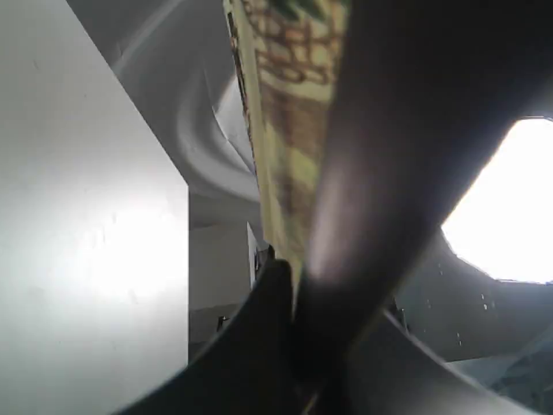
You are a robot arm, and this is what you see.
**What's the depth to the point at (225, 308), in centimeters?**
242.9 cm

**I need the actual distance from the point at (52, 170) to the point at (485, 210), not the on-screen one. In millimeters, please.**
2761 mm

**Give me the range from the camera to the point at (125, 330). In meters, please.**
0.552 m

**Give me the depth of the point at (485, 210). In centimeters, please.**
285.4 cm

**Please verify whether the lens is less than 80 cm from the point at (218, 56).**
no

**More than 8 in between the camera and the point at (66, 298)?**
yes

